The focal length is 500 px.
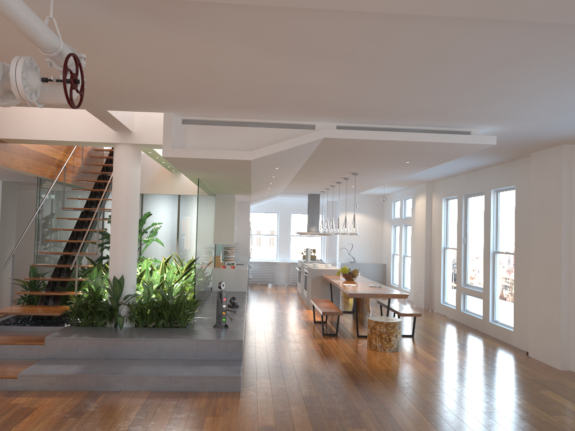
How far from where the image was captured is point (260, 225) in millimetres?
15030

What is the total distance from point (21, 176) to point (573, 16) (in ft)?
26.6

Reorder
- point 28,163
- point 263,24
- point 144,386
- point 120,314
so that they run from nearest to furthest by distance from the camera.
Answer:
1. point 263,24
2. point 144,386
3. point 120,314
4. point 28,163

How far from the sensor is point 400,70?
3477mm

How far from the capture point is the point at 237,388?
15.8 ft

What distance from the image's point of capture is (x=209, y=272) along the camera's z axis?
910cm

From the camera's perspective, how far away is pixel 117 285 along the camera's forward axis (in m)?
5.82

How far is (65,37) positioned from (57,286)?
4620 mm

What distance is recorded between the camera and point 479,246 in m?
8.56

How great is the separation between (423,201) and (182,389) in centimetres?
752

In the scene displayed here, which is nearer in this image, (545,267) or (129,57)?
(129,57)

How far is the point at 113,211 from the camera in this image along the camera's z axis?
6.04 meters

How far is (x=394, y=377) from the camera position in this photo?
17.8 feet

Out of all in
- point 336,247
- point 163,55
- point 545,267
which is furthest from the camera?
point 336,247

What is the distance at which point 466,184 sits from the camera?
9.00 meters

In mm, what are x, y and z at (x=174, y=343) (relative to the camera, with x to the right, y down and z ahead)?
(-1215, 1384, 5373)

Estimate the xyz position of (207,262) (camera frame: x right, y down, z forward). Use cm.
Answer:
(-138, 82, 858)

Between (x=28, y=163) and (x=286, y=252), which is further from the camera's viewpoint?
(x=286, y=252)

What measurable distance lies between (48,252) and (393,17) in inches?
239

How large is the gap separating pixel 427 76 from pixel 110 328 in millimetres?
4489

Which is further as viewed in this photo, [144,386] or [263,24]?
[144,386]

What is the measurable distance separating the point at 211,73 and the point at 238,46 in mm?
605

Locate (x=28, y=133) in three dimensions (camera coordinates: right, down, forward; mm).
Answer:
(-3080, -980, 5931)
